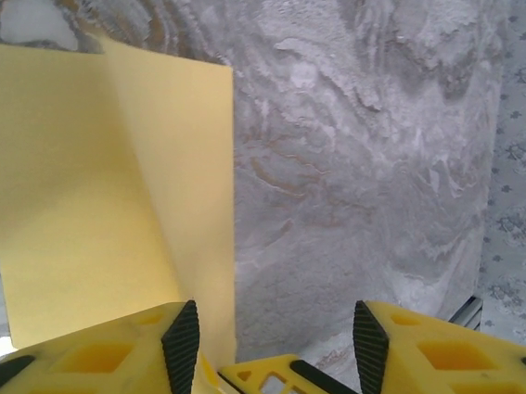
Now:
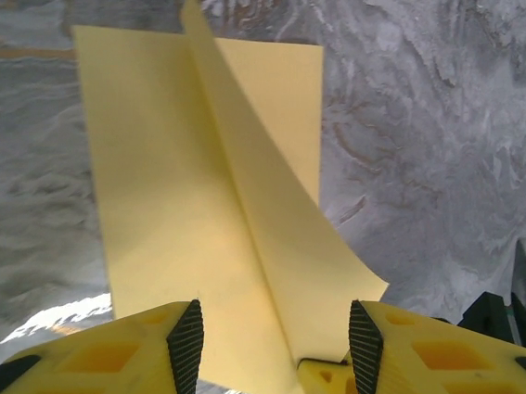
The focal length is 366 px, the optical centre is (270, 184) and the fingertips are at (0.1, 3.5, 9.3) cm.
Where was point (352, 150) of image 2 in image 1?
[272, 180]
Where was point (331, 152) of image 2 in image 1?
[250, 184]
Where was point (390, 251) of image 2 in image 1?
[322, 267]
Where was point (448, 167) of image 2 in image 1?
[380, 184]
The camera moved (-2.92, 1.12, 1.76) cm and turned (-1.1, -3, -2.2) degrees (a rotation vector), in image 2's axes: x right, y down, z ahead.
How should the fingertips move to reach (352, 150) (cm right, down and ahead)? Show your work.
Match in image 1: (272, 180)
Lens distortion: small
Corrected for the turn = (272, 180) rotated by (1.1, 3, 2.2) degrees = (291, 173)
Disparity in x = 291 - 352 = -61 px
Pixels from centre = 291 - 270 = 21 px
Depth = (focal length * move right - pixels from centre * move ahead) / disparity = (366 * (-2.92) - 21 * 1.76) / (-61) = (-1068.72 - 36.96) / (-61) = -1105.68 / (-61) = 18.1 cm
Right of the camera = (x - centre x) * depth / focal length = (352 - 270) * 18.1 / 366 = 4.1 cm
Down from the camera = (y - centre y) * depth / focal length = (150 - 184) * 18.1 / 366 = -1.7 cm
Offset = (right, down, depth) - fingertips = (4.1, -1.7, 18.1) - (0.1, 3.5, 9.3) = (4.0, -5.2, 8.8) cm
Between the fingers? no
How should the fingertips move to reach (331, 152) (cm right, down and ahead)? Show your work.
Match in image 1: (250, 184)
Lens distortion: small
Corrected for the turn = (250, 184) rotated by (1.1, 3, 2.2) degrees = (269, 177)
Disparity in x = 269 - 331 = -62 px
Pixels from centre = 269 - 270 = -1 px
Depth = (focal length * move right - pixels from centre * move ahead) / disparity = (366 * (-2.92) - (-1) * 1.76) / (-62) = (-1068.72 - (-1.76)) / (-62) = -1066.96 / (-62) = 17.2 cm
Right of the camera = (x - centre x) * depth / focal length = (331 - 270) * 17.2 / 366 = 2.9 cm
Down from the camera = (y - centre y) * depth / focal length = (152 - 184) * 17.2 / 366 = -1.5 cm
Offset = (right, down, depth) - fingertips = (2.9, -1.5, 17.2) - (0.1, 3.5, 9.3) = (2.8, -5.0, 7.9) cm
Between the fingers? no
